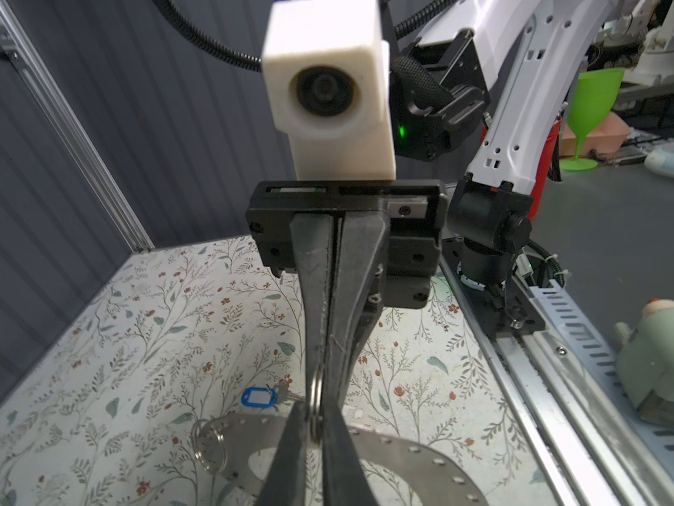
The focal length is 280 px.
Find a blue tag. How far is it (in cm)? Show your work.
Pixel: (258, 397)
Endpoints: (241, 396), (277, 399)
Apparent size = √((277 − 241)² + (399 − 396)²) = 36 px
Physical size ≈ 4.8 cm
Depth = focal length × physical size / apparent size = 280 × 4.8 / 36 = 37.3 cm
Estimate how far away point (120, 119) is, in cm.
62.5
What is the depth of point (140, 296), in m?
0.585
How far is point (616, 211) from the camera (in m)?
0.490
